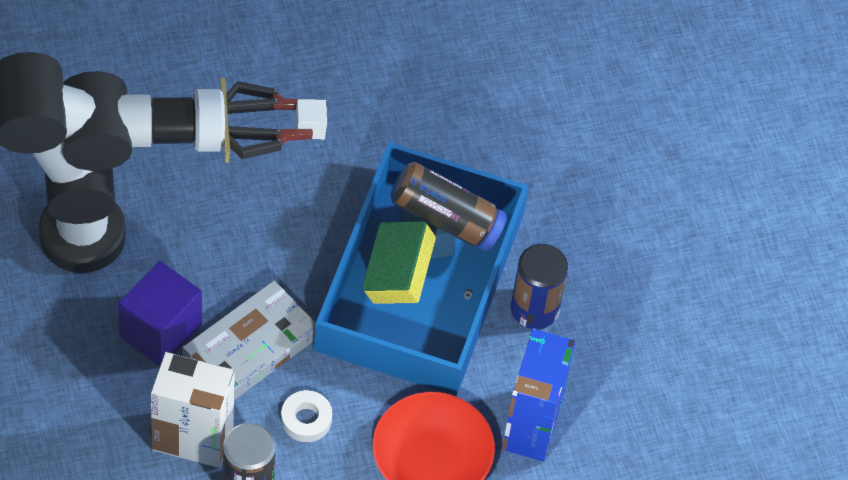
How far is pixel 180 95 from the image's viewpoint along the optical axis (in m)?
4.294

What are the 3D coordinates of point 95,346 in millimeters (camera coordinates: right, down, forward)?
(-435, 141, 4085)

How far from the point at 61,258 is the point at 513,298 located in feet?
1.984

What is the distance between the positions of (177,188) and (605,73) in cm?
63.1

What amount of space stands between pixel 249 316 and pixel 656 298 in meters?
0.553

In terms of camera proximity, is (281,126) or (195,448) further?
(281,126)

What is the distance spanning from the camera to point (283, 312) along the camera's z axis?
4.094m

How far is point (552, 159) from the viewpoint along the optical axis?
4280 mm

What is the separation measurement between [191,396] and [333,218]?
0.436 meters

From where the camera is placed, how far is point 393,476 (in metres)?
3.995

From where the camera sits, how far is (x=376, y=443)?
400.0 centimetres

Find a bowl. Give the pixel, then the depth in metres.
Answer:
(433,440), 4.041 metres

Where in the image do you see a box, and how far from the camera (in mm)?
[255,337], 4072 mm

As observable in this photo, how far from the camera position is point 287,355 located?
13.381 ft

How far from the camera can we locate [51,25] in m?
4.340

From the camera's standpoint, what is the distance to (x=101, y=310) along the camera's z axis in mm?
4113

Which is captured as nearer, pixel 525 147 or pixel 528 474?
pixel 528 474

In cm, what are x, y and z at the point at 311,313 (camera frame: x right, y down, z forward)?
(-15.1, 9.8, 413.1)
